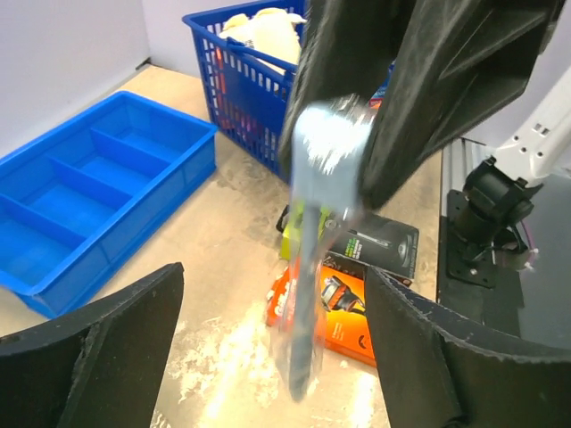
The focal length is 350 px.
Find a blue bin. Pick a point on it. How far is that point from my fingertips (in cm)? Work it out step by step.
Where the fingertips would meet: pixel (271, 274), depth ≈ 14.8 cm
Blue bin: pixel (90, 189), depth ≈ 51.3 cm
Ahead = object depth - fingertip depth = 51.3 - 14.8 = 36.5 cm
Right of the fingertips ≈ -29.0 cm
Down from the fingertips ≈ -6.5 cm
Distance = sqrt(ahead^2 + right^2 + down^2) = sqrt(36.5^2 + (-29.0)^2 + (-6.5)^2) = 47.1 cm
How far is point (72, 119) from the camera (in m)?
0.525
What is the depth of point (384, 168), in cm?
8.9
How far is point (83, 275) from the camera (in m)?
0.403
